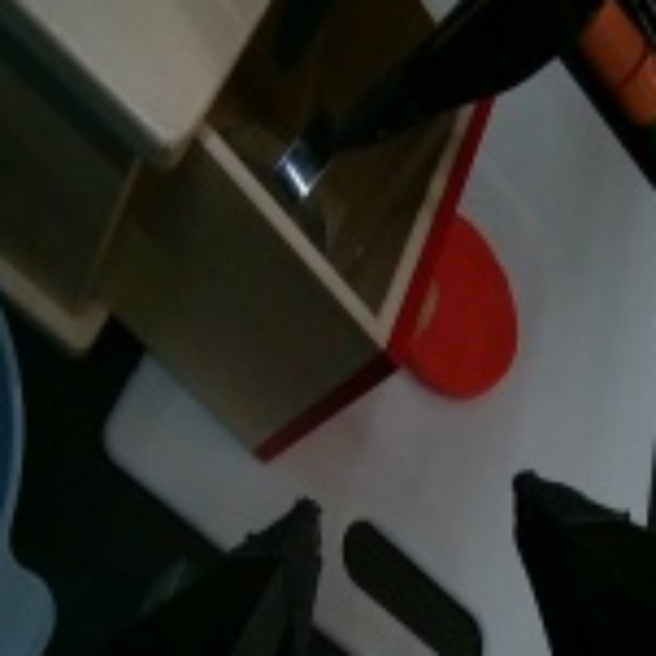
Is the camera more than 0.3 m away from the spot at pixel (215,36)?
Answer: No.
Can you tell if the spot at pixel (619,280) is more than 0.3 m away from the camera?
Answer: Yes.
Which one is closer up, the spot at pixel (84,262) or the spot at pixel (336,23)?
Answer: The spot at pixel (84,262).
Give me the range from the camera to the spot at pixel (371,175). Measure in m.
Answer: 0.304 m.
Now find how far the spot at pixel (336,23) is from the spot at pixel (619,280). Measure in m.
Answer: 0.257 m.
Find the distance between the spot at pixel (380,571) and the camera. Measure in m.
Answer: 0.280 m.
I'd like the distance from the camera to the spot at pixel (93,110). Measure in m.
Answer: 0.165 m.
